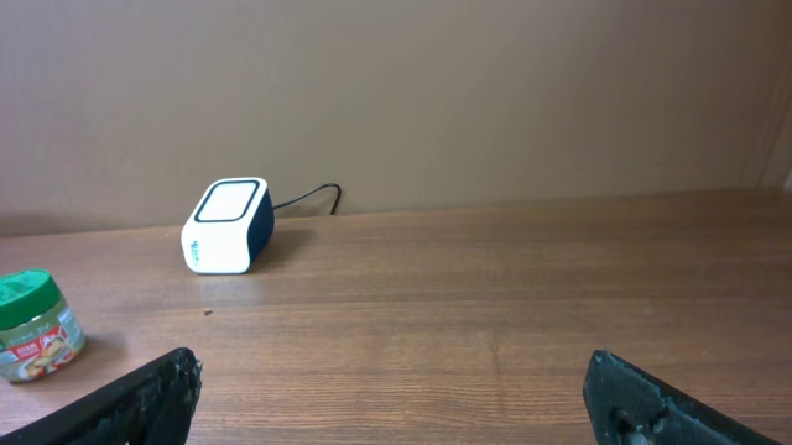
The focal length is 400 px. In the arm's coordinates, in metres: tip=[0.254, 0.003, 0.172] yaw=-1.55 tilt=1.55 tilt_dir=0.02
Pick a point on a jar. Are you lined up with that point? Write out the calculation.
Jar: at (42, 338)
Spot straight below the gripper: below the picture
Error right in the picture ≈ -0.329 m
Error up in the picture ≈ 0.203 m
Picture right, in the arm's axes = (cos(yaw), sin(yaw)) = (cos(-1.55), sin(-1.55)) = (0.021, -1.000)
Picture up, in the arm's axes = (-sin(yaw), cos(yaw)) = (1.000, 0.021)
Move = error right · picture right + error up · picture up = -0.329 · (0.021, -1.000) + 0.203 · (1.000, 0.021) = (0.196, 0.333) m
Target = tip + move = (0.254, 0.003) + (0.196, 0.333) = (0.450, 0.336) m
Length of the move = √(0.196² + 0.333²) = 0.386 m
Lined up (within 0.02 m)? 0.386 ≥ 0.02, so no
